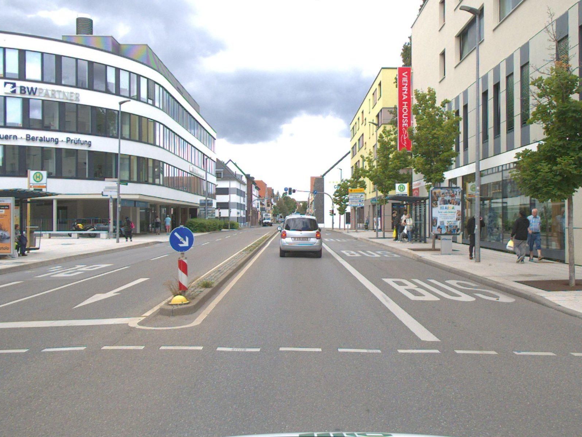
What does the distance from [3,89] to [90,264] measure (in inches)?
1288

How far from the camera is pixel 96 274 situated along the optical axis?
16636mm

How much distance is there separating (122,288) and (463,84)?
22810 millimetres

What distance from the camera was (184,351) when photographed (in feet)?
22.0

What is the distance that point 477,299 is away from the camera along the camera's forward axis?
11438mm

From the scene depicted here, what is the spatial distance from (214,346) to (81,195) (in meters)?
41.0

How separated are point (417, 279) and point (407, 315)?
5703 mm

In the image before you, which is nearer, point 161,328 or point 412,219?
point 161,328

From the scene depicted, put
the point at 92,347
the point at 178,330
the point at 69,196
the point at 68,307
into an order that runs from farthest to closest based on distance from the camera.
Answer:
the point at 69,196 → the point at 68,307 → the point at 178,330 → the point at 92,347

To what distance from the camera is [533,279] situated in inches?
547

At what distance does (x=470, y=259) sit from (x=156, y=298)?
12.7 metres

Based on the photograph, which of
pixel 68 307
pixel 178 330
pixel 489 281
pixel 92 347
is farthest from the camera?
pixel 489 281

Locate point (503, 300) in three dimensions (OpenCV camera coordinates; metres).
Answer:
(4.16, 1.53, 11.36)

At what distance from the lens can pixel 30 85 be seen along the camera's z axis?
4810cm

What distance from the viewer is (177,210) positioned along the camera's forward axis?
7069cm

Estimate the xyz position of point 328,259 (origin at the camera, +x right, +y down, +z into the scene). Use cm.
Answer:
(142, 146, 2213)

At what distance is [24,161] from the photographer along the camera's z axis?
48.0 metres

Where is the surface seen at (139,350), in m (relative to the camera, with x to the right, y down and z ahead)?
(-1.75, 1.45, 6.86)

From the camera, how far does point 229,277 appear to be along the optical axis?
14197 mm

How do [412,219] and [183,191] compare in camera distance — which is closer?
[412,219]

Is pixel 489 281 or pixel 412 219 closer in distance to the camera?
pixel 489 281

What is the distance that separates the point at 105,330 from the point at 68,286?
6.29 m

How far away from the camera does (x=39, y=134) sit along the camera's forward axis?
1907 inches
